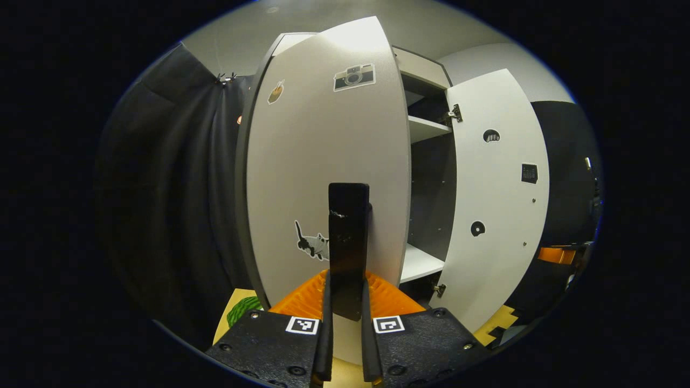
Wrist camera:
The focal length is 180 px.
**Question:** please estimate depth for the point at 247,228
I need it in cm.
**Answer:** 24.6 centimeters

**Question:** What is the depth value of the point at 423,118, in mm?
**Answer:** 484 millimeters

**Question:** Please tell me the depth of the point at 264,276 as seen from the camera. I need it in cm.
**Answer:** 24.9 centimeters

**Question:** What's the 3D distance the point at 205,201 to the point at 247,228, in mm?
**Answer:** 603 millimeters

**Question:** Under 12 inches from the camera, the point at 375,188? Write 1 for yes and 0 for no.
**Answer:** 1

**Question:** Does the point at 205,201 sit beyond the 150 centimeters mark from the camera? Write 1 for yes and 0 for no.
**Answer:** 0

